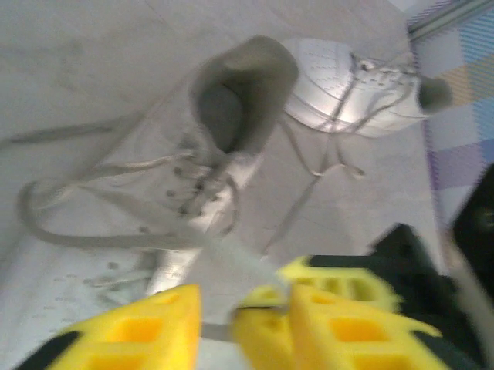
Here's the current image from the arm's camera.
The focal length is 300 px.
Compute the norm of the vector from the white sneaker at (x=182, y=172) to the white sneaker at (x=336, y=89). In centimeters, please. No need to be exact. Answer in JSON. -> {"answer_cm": 26}
